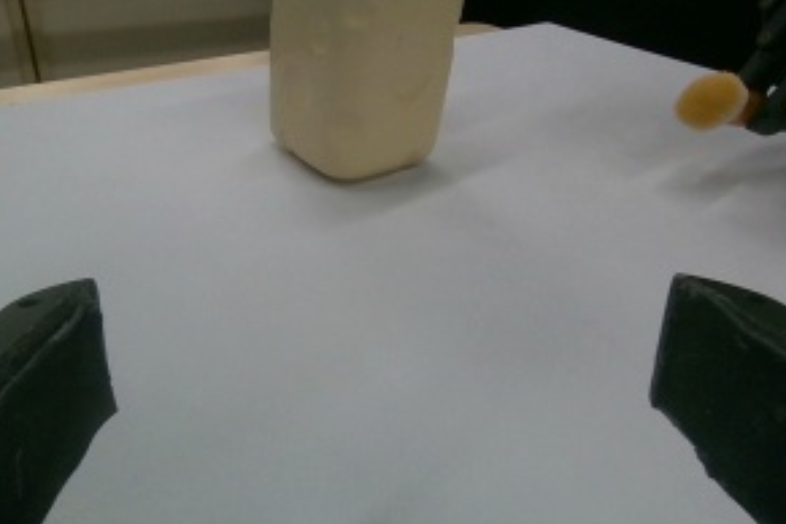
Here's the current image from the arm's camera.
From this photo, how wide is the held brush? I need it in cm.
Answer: Approx. 3.0 centimetres.
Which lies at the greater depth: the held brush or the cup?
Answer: The held brush.
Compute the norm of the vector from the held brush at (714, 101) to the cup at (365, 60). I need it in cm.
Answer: Approx. 20.5 centimetres.
